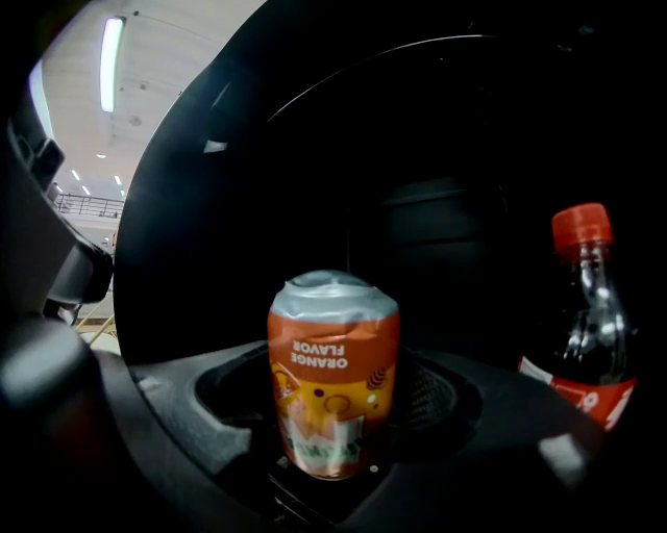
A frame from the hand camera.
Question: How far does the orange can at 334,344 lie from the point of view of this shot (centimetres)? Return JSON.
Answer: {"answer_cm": 4.8}

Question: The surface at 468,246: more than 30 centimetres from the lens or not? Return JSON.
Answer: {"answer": false}

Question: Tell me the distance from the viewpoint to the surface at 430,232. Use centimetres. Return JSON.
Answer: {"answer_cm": 23.3}

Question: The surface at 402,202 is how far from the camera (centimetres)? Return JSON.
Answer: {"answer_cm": 25.6}

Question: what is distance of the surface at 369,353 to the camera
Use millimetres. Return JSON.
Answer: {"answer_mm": 51}

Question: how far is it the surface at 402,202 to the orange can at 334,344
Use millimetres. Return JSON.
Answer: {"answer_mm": 277}

